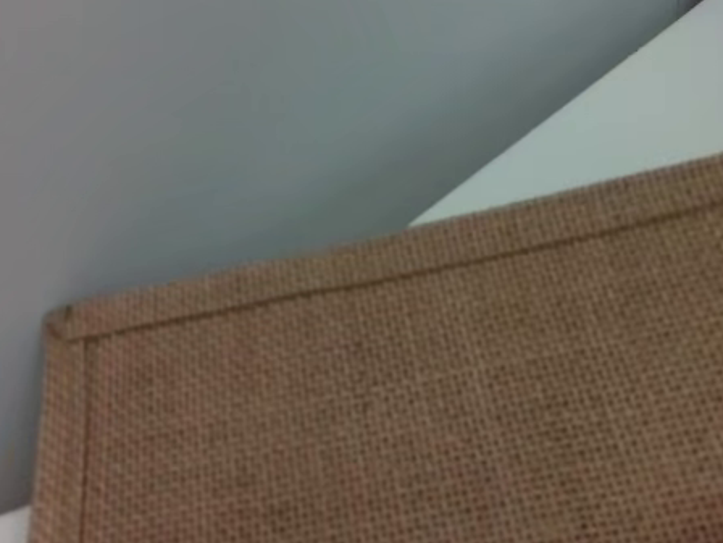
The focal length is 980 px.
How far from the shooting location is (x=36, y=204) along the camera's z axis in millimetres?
260

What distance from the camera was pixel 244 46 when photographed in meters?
0.28

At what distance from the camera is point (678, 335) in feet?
0.84

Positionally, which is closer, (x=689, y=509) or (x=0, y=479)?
(x=689, y=509)

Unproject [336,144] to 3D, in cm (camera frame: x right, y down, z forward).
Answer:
(-0.8, -4.2, 32.6)

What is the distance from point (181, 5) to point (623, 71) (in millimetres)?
177

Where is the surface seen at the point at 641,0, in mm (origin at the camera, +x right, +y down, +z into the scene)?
(114, -110, 405)

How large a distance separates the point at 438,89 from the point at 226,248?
97mm

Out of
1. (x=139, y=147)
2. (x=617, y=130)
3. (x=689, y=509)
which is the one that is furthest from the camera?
(x=617, y=130)

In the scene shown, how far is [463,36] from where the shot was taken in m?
0.34

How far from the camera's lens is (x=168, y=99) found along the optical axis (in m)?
0.27

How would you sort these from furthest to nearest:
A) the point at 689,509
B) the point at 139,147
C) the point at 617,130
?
the point at 617,130 → the point at 139,147 → the point at 689,509

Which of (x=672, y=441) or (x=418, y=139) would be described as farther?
(x=418, y=139)

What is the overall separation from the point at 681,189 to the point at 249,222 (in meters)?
0.13

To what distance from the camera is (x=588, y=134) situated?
13.42 inches

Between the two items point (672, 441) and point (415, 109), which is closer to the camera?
point (672, 441)

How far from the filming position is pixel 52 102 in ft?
0.81

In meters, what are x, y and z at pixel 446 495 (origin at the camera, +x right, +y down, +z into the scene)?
(0.020, 0.053, 0.236)

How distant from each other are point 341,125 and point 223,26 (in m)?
0.06

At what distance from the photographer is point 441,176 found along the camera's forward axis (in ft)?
1.22

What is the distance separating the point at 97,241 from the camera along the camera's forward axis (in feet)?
0.92

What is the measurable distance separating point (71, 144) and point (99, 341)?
59 mm

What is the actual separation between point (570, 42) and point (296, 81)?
137mm
